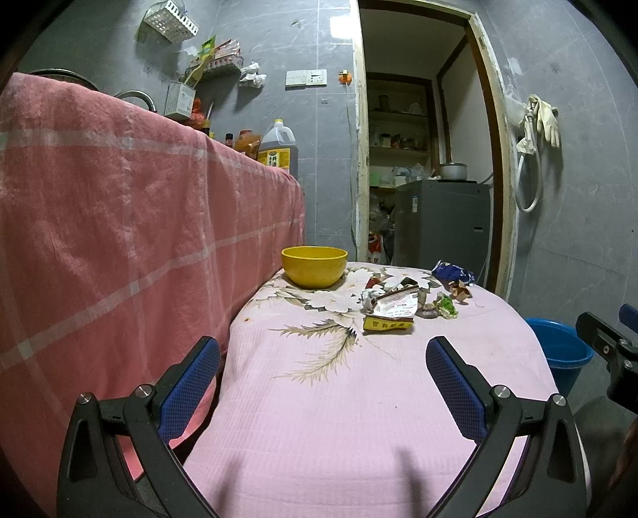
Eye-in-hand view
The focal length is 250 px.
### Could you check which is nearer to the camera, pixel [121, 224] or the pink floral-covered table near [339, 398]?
It looks like pixel [121, 224] is nearer.

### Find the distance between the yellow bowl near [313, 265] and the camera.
Its depth is about 45.6 cm.

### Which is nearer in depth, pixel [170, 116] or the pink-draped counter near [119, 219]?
The nearer one is the pink-draped counter near [119, 219].

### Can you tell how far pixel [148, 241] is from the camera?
Pixel [148, 241] sits about 15.7 cm away.

